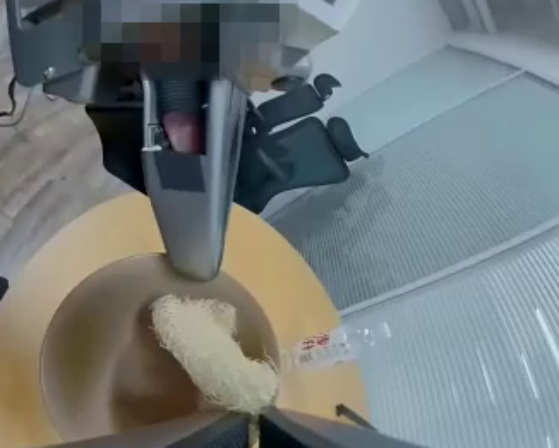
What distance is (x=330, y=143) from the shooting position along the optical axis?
5.283 ft

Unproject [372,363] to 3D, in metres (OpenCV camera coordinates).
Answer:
(0.372, 0.520, 0.878)

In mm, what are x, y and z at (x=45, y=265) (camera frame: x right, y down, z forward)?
(-256, 33, 220)

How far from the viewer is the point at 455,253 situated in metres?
1.004

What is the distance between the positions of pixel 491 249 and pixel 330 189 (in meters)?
1.199

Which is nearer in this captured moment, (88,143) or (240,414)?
(240,414)

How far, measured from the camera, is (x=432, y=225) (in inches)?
46.24

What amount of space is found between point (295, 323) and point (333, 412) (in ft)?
0.847

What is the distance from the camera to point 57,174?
0.977 metres

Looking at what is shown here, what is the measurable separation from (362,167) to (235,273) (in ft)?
5.221

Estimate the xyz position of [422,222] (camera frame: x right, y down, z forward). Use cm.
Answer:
(70.8, -2.9, 122.6)

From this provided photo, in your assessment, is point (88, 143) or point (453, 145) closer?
point (88, 143)

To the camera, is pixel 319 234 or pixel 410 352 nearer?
pixel 410 352

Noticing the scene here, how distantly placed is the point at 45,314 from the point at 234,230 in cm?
43.1

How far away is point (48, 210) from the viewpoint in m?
0.868

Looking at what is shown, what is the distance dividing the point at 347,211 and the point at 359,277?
52.6cm

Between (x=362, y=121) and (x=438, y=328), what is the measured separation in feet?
6.527

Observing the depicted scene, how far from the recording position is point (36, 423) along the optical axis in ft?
0.435

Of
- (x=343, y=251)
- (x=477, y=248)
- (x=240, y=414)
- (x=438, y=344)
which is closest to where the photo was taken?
(x=240, y=414)

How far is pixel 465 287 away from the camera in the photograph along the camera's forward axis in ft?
2.846

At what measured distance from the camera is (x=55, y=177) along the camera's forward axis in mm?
961

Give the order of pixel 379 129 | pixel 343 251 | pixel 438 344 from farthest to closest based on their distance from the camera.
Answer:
pixel 379 129, pixel 343 251, pixel 438 344

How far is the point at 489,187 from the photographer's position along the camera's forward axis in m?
1.095
